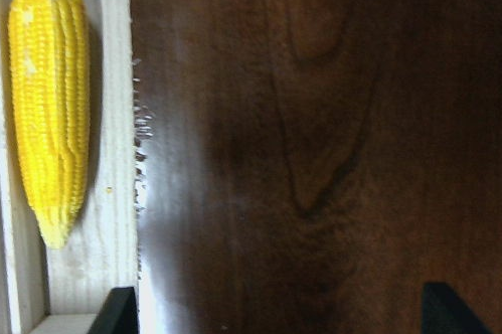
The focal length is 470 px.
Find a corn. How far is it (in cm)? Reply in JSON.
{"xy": [47, 19], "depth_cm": 28.0}
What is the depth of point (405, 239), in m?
0.240
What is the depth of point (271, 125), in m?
0.234
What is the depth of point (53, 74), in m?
0.282
